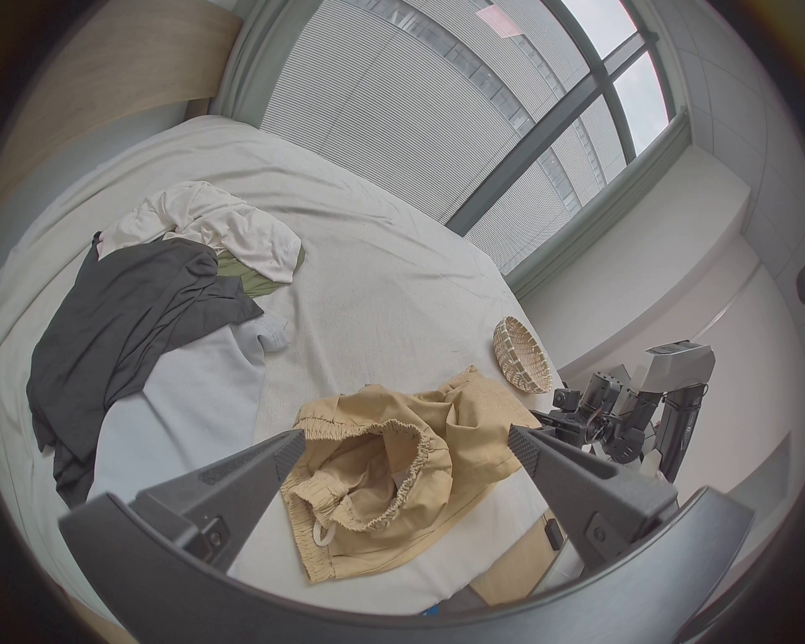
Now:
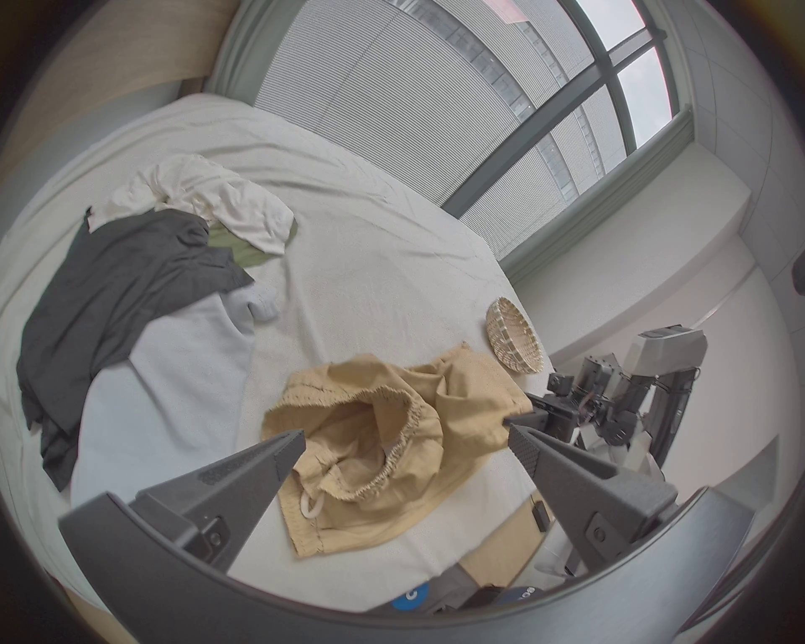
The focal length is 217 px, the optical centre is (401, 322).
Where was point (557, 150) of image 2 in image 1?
[557, 162]
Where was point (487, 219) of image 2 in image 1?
[491, 235]
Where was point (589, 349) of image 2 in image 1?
[596, 362]
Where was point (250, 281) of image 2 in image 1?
[260, 312]
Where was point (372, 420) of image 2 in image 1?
[383, 450]
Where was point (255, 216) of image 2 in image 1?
[263, 244]
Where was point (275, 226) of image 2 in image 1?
[282, 254]
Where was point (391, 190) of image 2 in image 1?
[396, 211]
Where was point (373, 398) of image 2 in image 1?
[383, 431]
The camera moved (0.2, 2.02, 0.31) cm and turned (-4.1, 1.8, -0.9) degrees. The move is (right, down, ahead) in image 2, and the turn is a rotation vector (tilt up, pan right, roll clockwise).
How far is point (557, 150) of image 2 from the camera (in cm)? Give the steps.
Match in image 1: (557, 162)
Lens distortion: too large to triangulate
Estimated depth: about 102.1 cm
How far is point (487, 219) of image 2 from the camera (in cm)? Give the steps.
Match in image 1: (491, 235)
Lens distortion: too large to triangulate
Estimated depth: about 147.6 cm
